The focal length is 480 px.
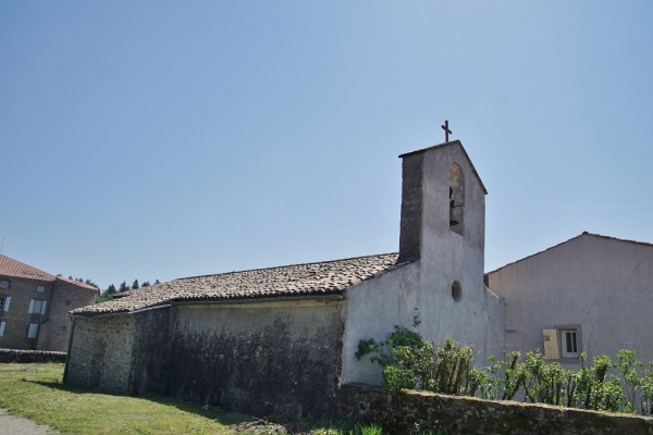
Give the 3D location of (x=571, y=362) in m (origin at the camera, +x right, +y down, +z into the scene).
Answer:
(6.99, 4.14, 13.55)

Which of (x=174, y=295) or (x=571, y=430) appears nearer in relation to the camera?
(x=571, y=430)

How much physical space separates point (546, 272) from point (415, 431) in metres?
8.68

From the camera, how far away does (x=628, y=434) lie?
19.7 feet

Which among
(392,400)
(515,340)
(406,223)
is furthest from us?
(515,340)

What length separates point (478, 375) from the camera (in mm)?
8422

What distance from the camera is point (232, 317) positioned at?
12.8m

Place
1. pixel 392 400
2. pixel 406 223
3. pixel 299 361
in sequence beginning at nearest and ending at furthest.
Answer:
pixel 392 400 < pixel 299 361 < pixel 406 223

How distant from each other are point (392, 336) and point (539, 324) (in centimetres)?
627

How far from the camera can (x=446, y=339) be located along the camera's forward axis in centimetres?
941

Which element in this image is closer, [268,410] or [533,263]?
[268,410]

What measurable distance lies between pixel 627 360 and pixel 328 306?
5457 mm

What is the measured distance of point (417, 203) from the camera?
1217 centimetres

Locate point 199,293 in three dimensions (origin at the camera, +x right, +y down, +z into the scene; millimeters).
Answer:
(-3979, 2374, 14930)

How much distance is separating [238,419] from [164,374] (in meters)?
5.31

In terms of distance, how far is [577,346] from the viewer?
1371 centimetres

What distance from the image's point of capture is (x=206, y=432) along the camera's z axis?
8.83 m

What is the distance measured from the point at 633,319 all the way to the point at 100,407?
45.4 feet

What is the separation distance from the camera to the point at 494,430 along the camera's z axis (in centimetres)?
713

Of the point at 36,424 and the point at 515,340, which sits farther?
the point at 515,340

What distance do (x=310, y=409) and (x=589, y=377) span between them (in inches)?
207

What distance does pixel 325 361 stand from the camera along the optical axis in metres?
9.85

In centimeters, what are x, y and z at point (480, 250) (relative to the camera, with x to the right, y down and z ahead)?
(476, 103, 1471)
